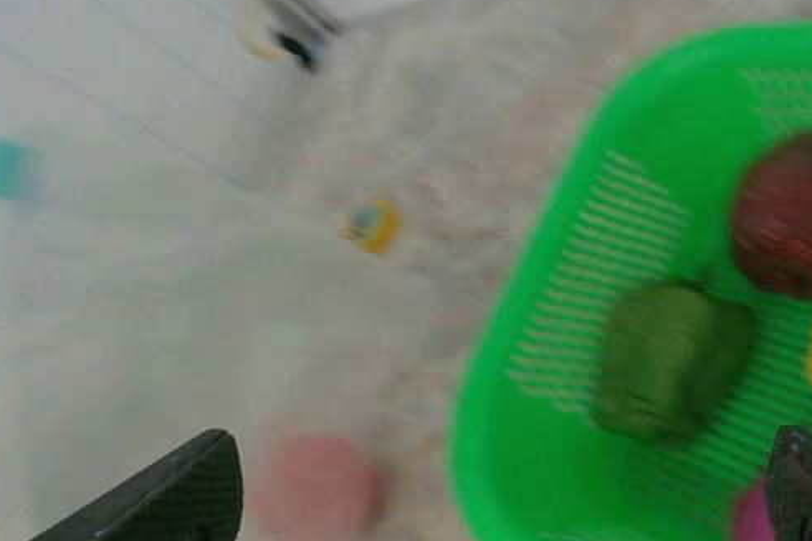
Query: If a wipe transition reveals the image starting from the right edge, is the gripper revealed after or before the food at 806,214?
Result: After
Query: If each half of the frame held a separate inventory, which half's inventory, right or left, would be missing the food at 806,214?
Result: Left
